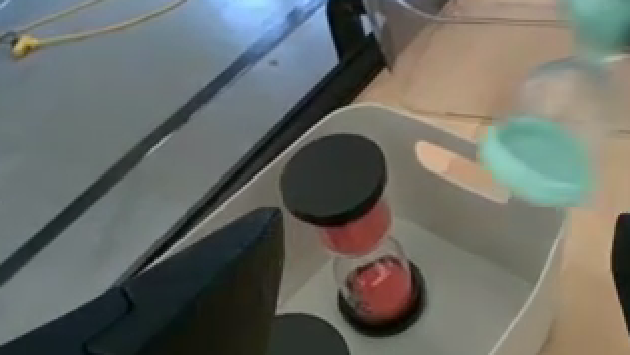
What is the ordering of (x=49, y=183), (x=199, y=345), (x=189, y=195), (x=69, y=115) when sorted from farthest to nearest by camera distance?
(x=69, y=115)
(x=49, y=183)
(x=189, y=195)
(x=199, y=345)

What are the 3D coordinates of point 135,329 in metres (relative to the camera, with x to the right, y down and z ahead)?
(-0.018, 0.015, 0.068)

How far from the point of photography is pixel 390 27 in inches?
17.09

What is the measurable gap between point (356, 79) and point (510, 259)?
0.654ft

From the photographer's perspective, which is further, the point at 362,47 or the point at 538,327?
the point at 362,47

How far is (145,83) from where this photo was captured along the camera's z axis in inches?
89.74

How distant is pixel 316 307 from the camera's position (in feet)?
1.17

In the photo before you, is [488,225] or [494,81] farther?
[494,81]

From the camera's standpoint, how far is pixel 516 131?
6.33 inches

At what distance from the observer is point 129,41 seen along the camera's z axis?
2.53 metres

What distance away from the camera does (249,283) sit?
9.1cm

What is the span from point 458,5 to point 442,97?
0.418 ft

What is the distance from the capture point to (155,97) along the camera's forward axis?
220.0cm

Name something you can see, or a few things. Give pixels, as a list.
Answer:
- tray [524, 283]

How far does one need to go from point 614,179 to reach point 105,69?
2288mm

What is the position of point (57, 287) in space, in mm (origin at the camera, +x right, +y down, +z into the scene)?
(-619, 263, 1675)

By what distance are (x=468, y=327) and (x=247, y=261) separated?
0.26 meters

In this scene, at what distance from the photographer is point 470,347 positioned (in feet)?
1.04
